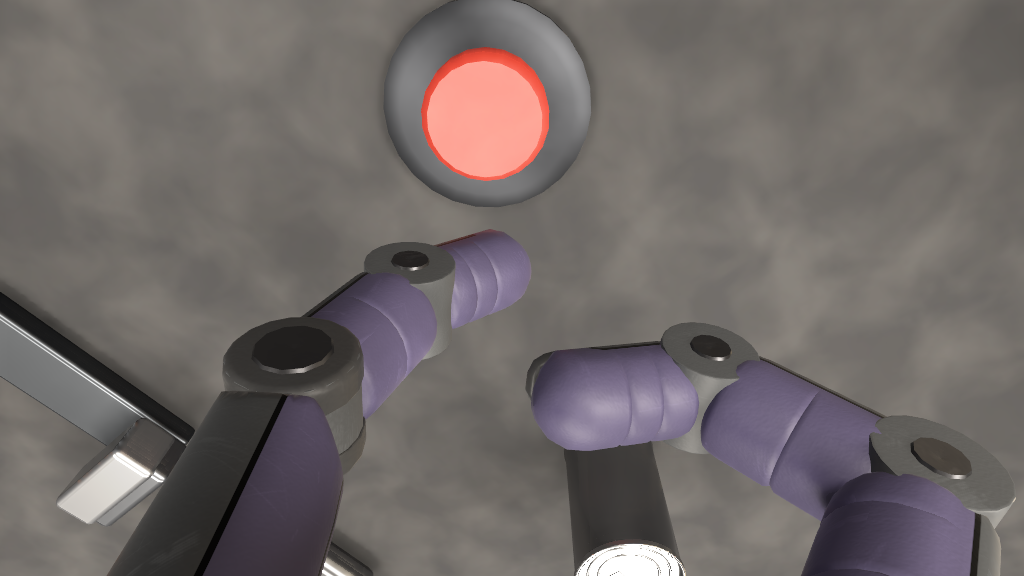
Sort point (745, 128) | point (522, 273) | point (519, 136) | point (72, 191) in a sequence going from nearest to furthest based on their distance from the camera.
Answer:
point (522, 273) < point (519, 136) < point (745, 128) < point (72, 191)

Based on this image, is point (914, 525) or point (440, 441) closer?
point (914, 525)

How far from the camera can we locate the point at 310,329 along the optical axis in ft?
0.307

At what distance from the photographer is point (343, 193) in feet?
0.989

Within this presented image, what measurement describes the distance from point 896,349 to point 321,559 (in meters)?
0.355

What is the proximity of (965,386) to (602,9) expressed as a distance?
292 millimetres

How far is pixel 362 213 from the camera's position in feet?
1.005

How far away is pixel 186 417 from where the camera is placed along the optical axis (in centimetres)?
37.2

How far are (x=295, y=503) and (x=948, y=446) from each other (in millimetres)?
86

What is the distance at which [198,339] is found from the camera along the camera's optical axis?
345 millimetres

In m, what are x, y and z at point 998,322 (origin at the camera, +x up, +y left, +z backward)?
(-0.018, -0.258, -0.331)

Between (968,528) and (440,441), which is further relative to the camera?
(440,441)

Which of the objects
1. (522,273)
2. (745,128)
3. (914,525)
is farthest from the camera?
(745,128)

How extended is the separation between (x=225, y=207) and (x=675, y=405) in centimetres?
27.3

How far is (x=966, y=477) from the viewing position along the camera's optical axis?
8.1 centimetres

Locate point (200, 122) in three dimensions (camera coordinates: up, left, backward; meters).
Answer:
(0.076, 0.143, -0.286)

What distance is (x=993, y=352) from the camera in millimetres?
340

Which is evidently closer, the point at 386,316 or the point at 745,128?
the point at 386,316

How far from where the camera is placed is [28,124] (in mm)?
288

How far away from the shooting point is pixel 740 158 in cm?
29.0

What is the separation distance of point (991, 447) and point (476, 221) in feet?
1.105

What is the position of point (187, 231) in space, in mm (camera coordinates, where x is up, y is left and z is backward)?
(28, 163, -313)

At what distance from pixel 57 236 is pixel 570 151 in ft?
0.856
